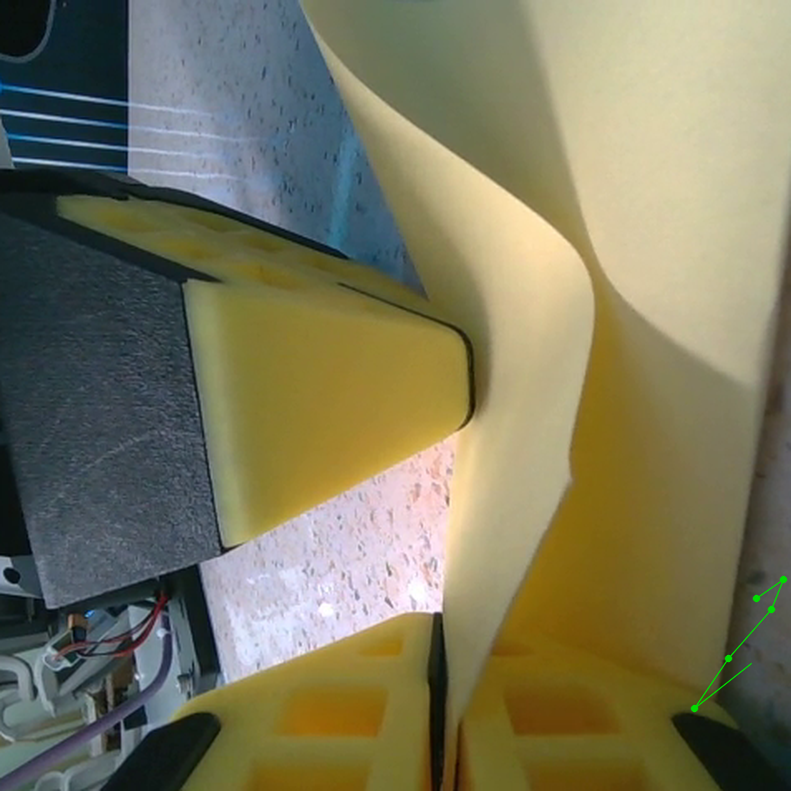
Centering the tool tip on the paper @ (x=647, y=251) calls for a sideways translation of 0.021 m to the right.
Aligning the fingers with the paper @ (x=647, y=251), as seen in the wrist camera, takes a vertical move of 0.056 m up.
